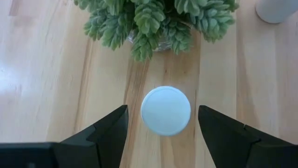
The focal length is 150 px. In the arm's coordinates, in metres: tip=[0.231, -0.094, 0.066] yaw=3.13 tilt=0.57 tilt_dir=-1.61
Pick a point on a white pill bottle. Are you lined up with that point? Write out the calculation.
White pill bottle: at (166, 110)
Going straight down, the gripper lands at: (164, 111)
Gap right in the image ~ 0.001 m
Gap up in the image ~ 0.001 m
Image right, in the arm's axes = (cos(yaw), sin(yaw)) = (cos(3.13), sin(3.13)) = (-1.000, 0.012)
Image up, in the arm's axes = (-sin(yaw), cos(yaw)) = (-0.012, -1.000)
Move = gap right * image right + gap up * image up = 0.001 * (-1.000, 0.012) + 0.001 * (-0.012, -1.000) = (-0.001, -0.001) m
Goal = tip + move = (0.231, -0.094) + (-0.001, -0.001) = (0.230, -0.095) m
Distance to move = sqrt((-0.001)**2 + (-0.001)**2) = 0.001 m
Lined up (within 0.02 m)? 0.001 < 0.02, so yes
